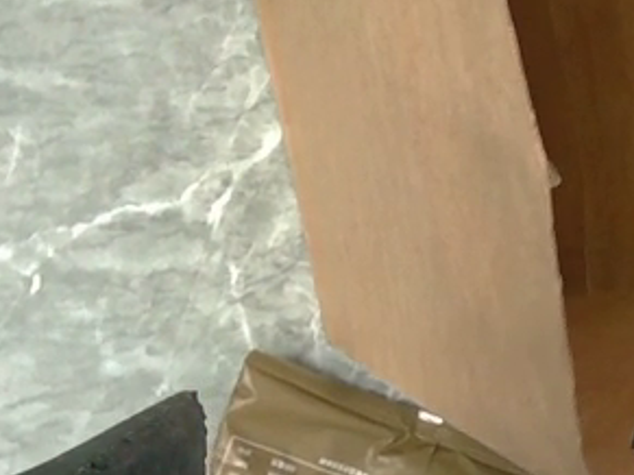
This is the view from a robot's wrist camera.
(1) How far does the spot at pixel (203, 225) lie from the point of view of this shot?
Solution: 43.6 centimeters.
(2) Tell me the distance from the viewpoint to the spot at pixel (116, 59).
Solution: 43.5 centimeters.
(3) Roughly how far is the spot at pixel (20, 321) from the spot at pixel (199, 116) in the actual scene?
Solution: 12.8 centimeters.
